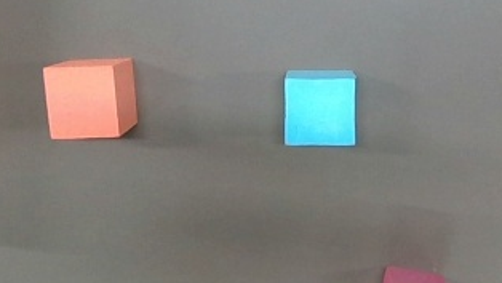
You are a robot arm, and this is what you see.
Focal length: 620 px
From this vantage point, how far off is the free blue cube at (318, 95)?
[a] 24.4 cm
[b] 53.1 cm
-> [b] 53.1 cm
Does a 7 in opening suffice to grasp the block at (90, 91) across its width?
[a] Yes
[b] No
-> [a] Yes
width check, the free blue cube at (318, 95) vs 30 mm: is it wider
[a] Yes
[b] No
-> [a] Yes
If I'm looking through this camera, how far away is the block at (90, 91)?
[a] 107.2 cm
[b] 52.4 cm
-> [b] 52.4 cm
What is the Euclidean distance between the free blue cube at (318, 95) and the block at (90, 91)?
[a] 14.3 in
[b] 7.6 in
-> [b] 7.6 in
